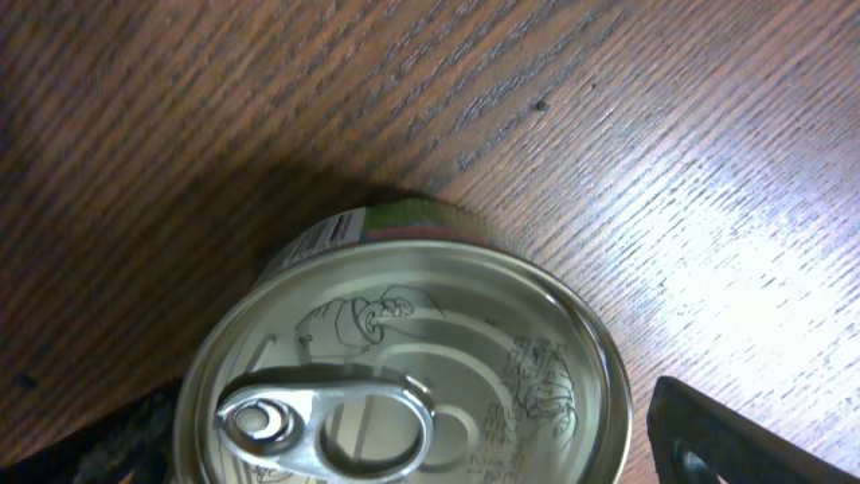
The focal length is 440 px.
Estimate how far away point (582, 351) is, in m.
0.072
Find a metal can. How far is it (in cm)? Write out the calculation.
Location: (401, 295)
Opposite edges: (206, 341), (610, 341)
Size in pixels = 610 - 206 = 404 px
Physical size ≈ 6.3 cm
Depth = focal length × physical size / size in pixels = 440 × 6.3 / 404 = 6.9 cm
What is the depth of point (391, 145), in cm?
9.2
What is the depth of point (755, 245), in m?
0.104
